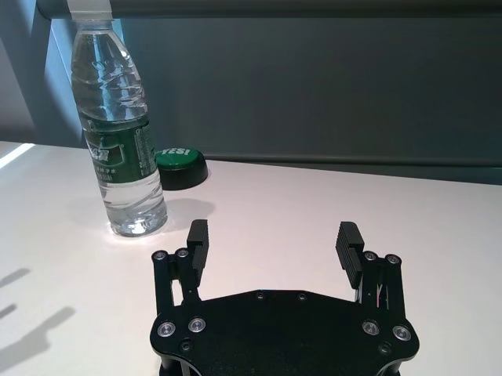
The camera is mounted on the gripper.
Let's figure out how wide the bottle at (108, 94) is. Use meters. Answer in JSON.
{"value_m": 0.057}
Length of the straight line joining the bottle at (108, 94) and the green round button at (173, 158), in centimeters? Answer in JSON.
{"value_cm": 17.2}
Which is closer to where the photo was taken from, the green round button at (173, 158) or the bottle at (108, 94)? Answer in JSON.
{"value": "bottle"}
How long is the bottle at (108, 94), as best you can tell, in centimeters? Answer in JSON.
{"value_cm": 20.3}
